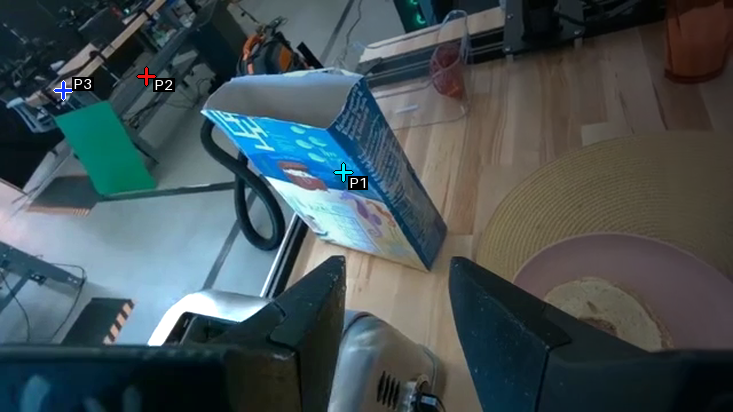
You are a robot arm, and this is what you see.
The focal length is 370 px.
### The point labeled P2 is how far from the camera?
I'd estimate 3.3 m.

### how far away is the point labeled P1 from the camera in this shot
Roughly 0.4 m.

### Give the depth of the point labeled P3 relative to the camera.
It's 2.7 m away.

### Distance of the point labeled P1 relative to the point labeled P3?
3.3 m or so.

